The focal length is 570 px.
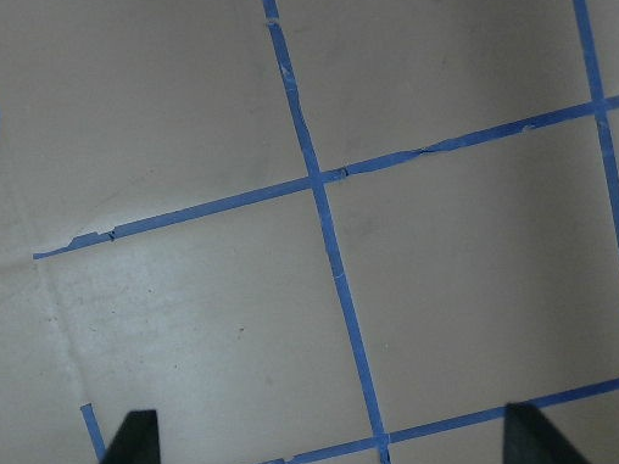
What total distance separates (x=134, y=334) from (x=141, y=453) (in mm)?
381

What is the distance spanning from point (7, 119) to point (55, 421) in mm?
268

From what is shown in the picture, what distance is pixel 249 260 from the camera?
1.583ft

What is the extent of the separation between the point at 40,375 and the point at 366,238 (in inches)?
12.23

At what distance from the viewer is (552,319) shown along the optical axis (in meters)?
0.498

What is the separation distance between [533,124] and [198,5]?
0.945 feet

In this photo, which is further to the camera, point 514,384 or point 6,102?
point 514,384

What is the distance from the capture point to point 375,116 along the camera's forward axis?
1.524 feet

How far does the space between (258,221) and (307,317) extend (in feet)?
0.308

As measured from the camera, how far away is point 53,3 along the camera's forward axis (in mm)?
441

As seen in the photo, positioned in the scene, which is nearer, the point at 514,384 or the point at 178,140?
the point at 178,140

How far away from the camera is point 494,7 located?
45.2 cm

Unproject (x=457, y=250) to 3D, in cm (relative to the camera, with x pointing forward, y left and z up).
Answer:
(48.6, -12.5, -1.5)

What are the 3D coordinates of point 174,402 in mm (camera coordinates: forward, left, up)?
(503, 120, -151)

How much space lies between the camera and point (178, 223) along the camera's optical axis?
475 mm

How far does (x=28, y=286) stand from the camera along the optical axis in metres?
0.481

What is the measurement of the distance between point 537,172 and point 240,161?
0.808 ft

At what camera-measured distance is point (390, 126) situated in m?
0.466

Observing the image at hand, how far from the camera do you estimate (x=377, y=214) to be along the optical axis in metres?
0.479

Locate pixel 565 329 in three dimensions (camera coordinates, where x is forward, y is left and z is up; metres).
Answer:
(0.500, -0.221, -0.084)

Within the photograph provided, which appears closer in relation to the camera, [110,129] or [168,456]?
[110,129]
